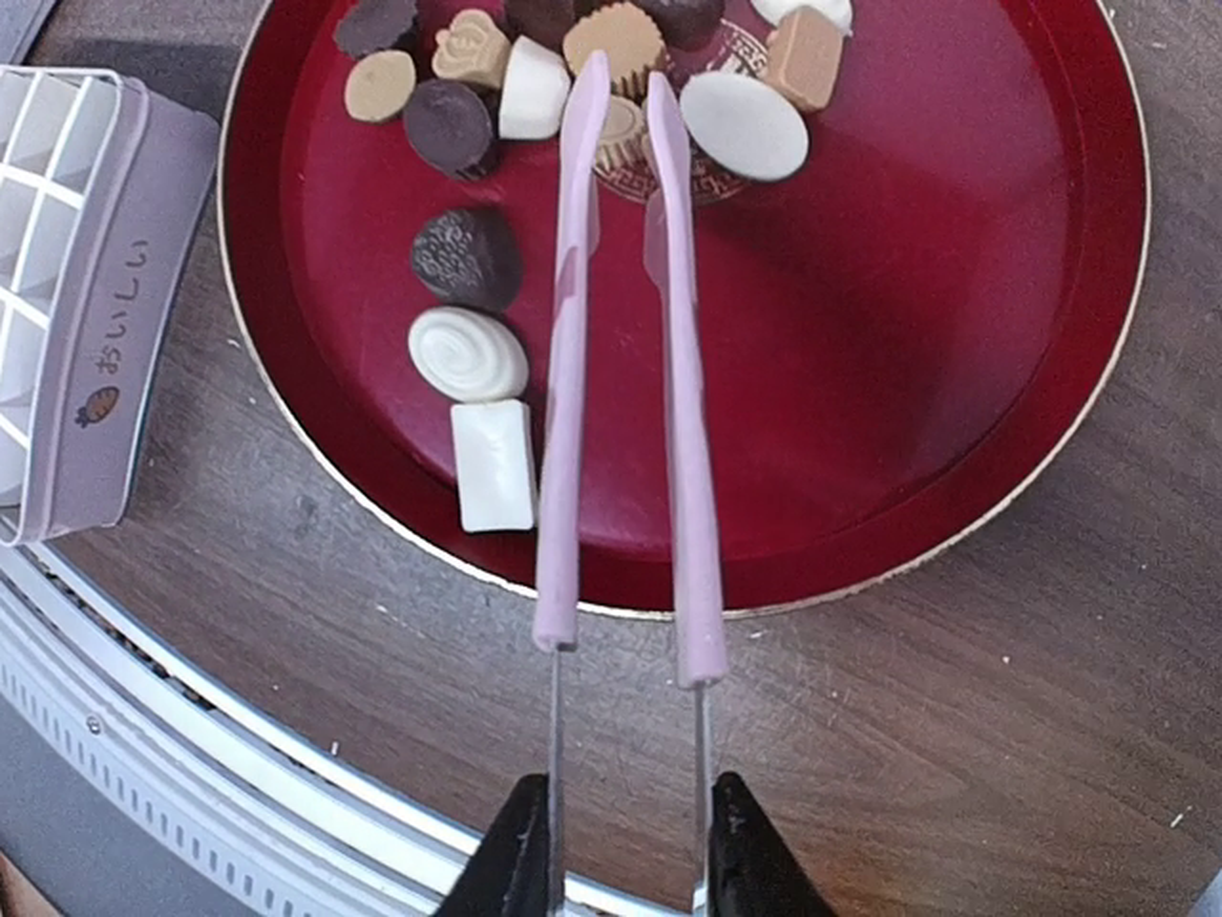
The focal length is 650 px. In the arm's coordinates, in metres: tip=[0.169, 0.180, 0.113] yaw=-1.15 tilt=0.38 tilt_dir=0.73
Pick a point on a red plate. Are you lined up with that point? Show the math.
Red plate: pixel (919, 300)
Going straight down, the gripper lands at: (672, 611)
Offset right in the picture ≈ 0.078 m
Offset up in the picture ≈ 0.093 m
Picture right, in the arm's axes = (cos(yaw), sin(yaw)) = (cos(-1.15), sin(-1.15)) = (0.408, -0.913)
Picture up, in the arm's axes = (-sin(yaw), cos(yaw)) = (0.913, 0.408)
Move = offset right · picture right + offset up · picture up = 0.078 · (0.408, -0.913) + 0.093 · (0.913, 0.408) = (0.117, -0.033) m
New position = tip + move = (0.169, 0.180) + (0.117, -0.033) = (0.286, 0.147) m
Distance to move = √(0.117² + (-0.033)²) = 0.122 m
Lined up (within 0.02 m)? 0.122 ≥ 0.02, so no
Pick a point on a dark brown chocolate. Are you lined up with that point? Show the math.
Dark brown chocolate: pixel (464, 253)
Going straight down, the gripper lands at: (672, 611)
Offset right in the picture ≈ -0.055 m
Offset up in the picture ≈ 0.108 m
Picture right, in the arm's axes = (cos(yaw), sin(yaw)) = (cos(-1.15), sin(-1.15)) = (0.408, -0.913)
Picture up, in the arm's axes = (-sin(yaw), cos(yaw)) = (0.913, 0.408)
Move = offset right · picture right + offset up · picture up = -0.055 · (0.408, -0.913) + 0.108 · (0.913, 0.408) = (0.076, 0.094) m
New position = tip + move = (0.169, 0.180) + (0.076, 0.094) = (0.245, 0.274) m
Distance to move = √(0.076² + 0.094²) = 0.121 m
Lined up (within 0.02 m)? 0.121 ≥ 0.02, so no
